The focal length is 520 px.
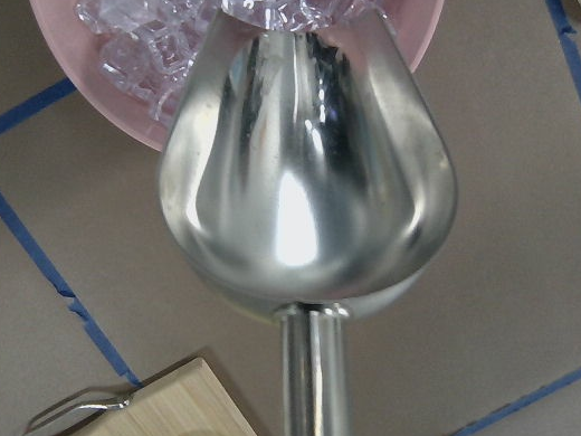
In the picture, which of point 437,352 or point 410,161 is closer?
point 410,161

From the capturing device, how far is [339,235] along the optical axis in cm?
12.4

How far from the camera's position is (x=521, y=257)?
41.3cm

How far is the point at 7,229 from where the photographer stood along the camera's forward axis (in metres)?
0.353

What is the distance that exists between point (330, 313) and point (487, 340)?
0.352m

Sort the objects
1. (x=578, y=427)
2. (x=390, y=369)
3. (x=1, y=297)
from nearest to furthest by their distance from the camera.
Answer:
1. (x=1, y=297)
2. (x=390, y=369)
3. (x=578, y=427)

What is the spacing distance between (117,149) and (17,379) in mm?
195

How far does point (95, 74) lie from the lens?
0.266m

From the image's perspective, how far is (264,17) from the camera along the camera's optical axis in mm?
284

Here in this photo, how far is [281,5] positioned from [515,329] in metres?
0.316

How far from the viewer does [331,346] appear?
119 millimetres

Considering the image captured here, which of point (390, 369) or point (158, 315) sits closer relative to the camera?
point (158, 315)

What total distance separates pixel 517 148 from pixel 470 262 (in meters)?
0.092

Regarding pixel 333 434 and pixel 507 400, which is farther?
pixel 507 400

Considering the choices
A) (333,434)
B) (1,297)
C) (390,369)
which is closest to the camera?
(333,434)

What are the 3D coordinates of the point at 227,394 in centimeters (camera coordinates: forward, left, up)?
(40.7, 5.0, -14.0)

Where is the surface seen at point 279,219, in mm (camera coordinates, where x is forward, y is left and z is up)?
(126, 3, 0)

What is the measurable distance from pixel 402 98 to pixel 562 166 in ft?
1.017

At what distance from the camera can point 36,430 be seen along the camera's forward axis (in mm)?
395

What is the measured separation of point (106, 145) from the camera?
0.348 m

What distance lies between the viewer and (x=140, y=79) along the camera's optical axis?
0.285 m

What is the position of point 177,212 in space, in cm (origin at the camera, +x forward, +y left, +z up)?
(13.4, 3.0, 0.1)
